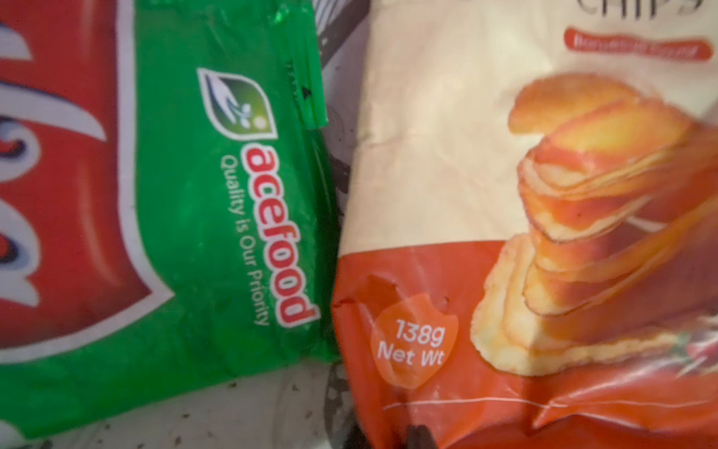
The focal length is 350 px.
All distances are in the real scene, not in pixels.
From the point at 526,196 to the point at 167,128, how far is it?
0.094m

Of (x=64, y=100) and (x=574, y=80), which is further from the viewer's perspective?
(x=574, y=80)

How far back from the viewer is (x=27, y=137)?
0.249ft

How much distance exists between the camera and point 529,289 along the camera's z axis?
100mm

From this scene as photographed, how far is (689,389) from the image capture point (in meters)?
0.095

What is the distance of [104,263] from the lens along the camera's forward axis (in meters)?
0.080

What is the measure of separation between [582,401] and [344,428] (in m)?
0.074

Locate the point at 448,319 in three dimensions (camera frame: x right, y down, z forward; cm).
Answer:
(2.5, 2.5, 9.3)

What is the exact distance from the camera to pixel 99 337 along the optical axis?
0.269ft

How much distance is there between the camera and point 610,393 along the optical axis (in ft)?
0.320

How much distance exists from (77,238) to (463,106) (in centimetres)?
9.5

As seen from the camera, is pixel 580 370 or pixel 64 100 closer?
pixel 64 100

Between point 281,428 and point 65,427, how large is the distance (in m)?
0.051

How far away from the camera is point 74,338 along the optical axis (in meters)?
0.081

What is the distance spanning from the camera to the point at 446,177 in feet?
0.314

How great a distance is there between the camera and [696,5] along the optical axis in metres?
0.096

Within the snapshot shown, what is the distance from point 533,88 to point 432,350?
7.6 centimetres

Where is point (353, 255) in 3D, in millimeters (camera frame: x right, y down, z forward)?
(-1, 8, 92)

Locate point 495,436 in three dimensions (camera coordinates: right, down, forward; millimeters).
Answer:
(41, 59, 97)

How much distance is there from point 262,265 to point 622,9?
0.406 ft
